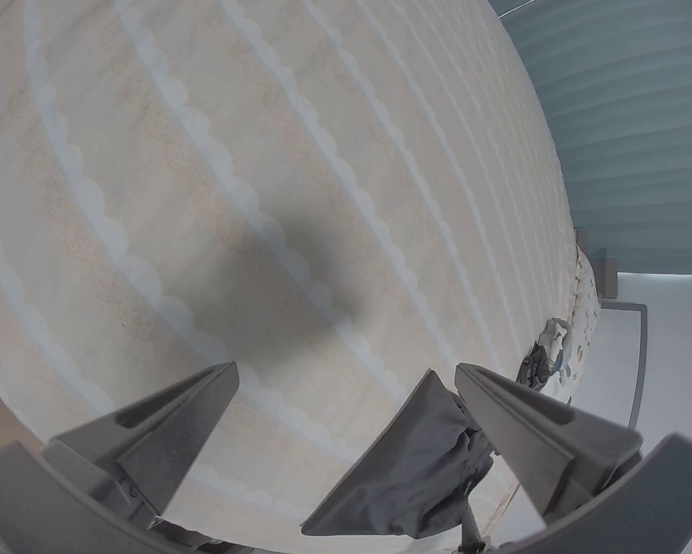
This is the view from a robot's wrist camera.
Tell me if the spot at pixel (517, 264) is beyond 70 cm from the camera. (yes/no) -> no
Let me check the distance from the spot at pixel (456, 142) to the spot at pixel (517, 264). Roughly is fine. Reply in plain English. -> Roughly 27 cm.
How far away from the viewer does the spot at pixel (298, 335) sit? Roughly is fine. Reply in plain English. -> I'd estimate 16 cm.
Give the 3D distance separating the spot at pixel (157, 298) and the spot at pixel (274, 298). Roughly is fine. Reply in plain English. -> I get 7 cm.
